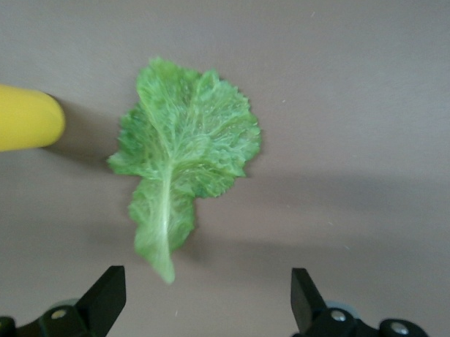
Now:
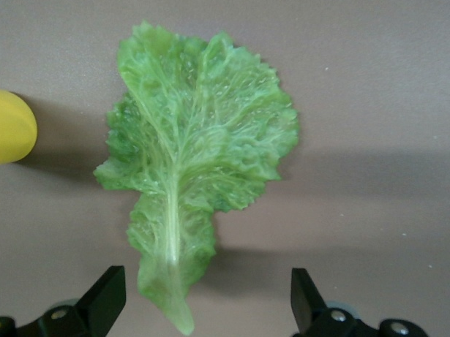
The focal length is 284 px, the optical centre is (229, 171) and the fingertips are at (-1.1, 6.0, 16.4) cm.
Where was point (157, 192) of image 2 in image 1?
[155, 178]
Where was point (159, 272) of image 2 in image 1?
[152, 236]
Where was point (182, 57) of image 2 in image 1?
[181, 82]
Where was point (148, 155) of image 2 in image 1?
[150, 151]
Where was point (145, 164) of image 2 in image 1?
[148, 157]
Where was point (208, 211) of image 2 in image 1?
[191, 196]
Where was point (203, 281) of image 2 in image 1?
[183, 250]
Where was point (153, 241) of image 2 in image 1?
[149, 214]
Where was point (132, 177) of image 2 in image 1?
[138, 166]
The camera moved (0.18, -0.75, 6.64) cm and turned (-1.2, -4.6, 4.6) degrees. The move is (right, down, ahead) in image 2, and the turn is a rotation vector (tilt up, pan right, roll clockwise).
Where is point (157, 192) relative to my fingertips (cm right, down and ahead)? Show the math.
Same point in image 1: (155, 178)
Lens distortion: small
With the camera's turn undone = (155, 178) rotated by (1.2, 4.6, -4.6) degrees = (179, 177)
Parallax in x = 179 − 157 = 22 px
Pixels from centre = 179 − 229 = -50 px
Depth = (focal length × move right − pixels from centre × move ahead) / parallax = (284 × 0.18 − (-50) × 6.64) / 22 = (51.12 − (-332)) / 22 = 383.12 / 22 = 17.4 cm
Right of the camera = (x − centre x) × depth / focal length = (157 − 229) × 17.4 / 284 = -4.4 cm
Down from the camera = (y − centre y) × depth / focal length = (192 − 171) × 17.4 / 284 = 1.3 cm
Offset = (right, down, depth) − fingertips = (-4.4, 1.3, 17.4) − (-1.1, 6.0, 16.4) = (-3.3, -4.7, 1.0) cm
Between the fingers? no
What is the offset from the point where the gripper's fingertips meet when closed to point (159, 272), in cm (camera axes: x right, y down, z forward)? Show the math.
Same point in image 1: (152, 236)
Lens distortion: small
With the camera's turn undone = (152, 236) rotated by (1.2, 4.6, -4.6) degrees = (181, 234)
Parallax in y = 234 − 272 = -38 px
Pixels from centre = 234 − 171 = 63 px
Depth = (focal length × move down − pixels from centre × move ahead) / parallax = (284 × (-0.75) − 63 × 6.64) / (-38) = (-213 − 418.32) / (-38) = -631.32 / (-38) = 16.6 cm
Right of the camera = (x − centre x) × depth / focal length = (159 − 229) × 16.6 / 284 = -4.1 cm
Down from the camera = (y − centre y) × depth / focal length = (272 − 171) × 16.6 / 284 = 5.9 cm
Offset = (right, down, depth) − fingertips = (-4.1, 5.9, 16.6) − (-1.1, 6.0, 16.4) = (-3.0, -0.1, 0.2) cm
Between the fingers? maybe
